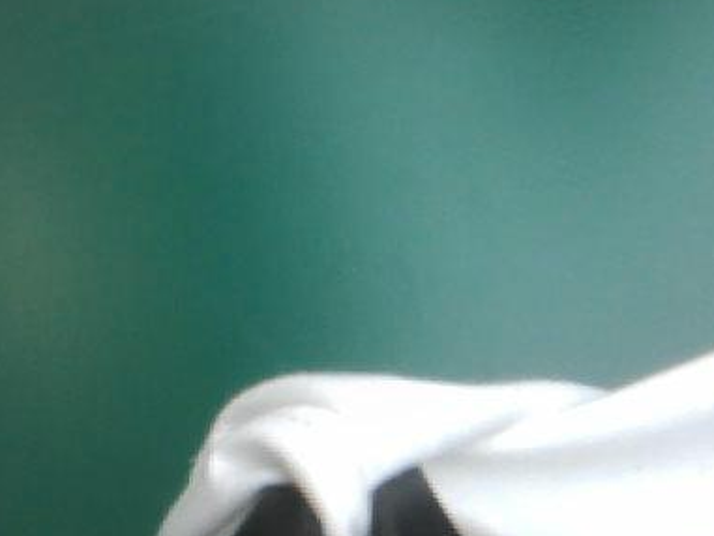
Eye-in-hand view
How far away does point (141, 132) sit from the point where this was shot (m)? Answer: 0.425 meters
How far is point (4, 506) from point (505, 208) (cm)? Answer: 23.6 centimeters
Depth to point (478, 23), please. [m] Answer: 0.423 meters
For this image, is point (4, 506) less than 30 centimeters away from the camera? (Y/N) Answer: N
